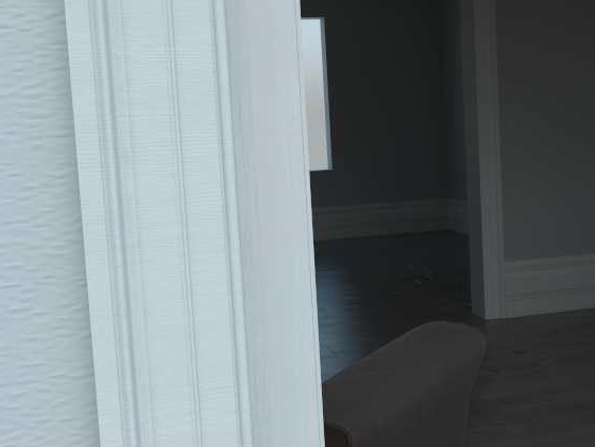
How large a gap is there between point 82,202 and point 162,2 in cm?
18

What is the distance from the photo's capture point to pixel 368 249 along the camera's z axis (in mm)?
9492

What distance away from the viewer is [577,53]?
5925 millimetres

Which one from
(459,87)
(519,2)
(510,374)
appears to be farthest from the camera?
(459,87)

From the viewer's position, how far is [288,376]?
3.35 ft

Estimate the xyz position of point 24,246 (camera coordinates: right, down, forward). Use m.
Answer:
(-0.23, 0.02, 0.82)

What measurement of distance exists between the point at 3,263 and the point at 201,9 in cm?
27

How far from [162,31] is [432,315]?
551 cm

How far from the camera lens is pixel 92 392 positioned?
0.84 m

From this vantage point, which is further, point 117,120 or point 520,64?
point 520,64

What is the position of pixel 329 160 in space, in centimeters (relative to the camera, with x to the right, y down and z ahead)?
(37, -71, 1054)

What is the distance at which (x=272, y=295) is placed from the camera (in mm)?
1010

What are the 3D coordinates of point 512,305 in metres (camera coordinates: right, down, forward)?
(1.38, 0.53, 5.94)

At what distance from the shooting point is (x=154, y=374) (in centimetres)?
84

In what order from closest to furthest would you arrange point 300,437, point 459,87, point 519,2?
point 300,437, point 519,2, point 459,87

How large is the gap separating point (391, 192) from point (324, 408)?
8.99 metres

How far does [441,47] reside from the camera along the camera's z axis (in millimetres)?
10588

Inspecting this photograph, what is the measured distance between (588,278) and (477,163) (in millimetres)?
1081

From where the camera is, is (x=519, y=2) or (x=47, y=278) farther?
(x=519, y=2)

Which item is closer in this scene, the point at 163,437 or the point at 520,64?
the point at 163,437

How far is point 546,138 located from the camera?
5.94 metres

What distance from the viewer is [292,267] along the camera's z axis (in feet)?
3.32

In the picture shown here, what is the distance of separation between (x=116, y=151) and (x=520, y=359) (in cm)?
441
